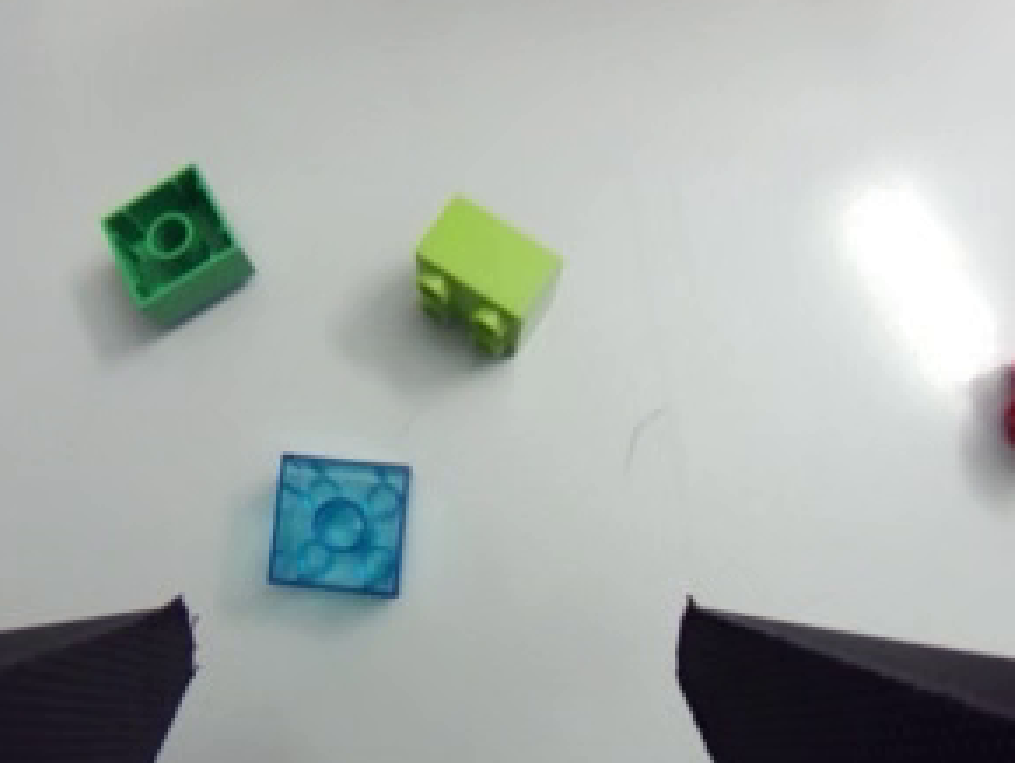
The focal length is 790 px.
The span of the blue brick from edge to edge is 3 cm.
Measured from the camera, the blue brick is 19 cm away.
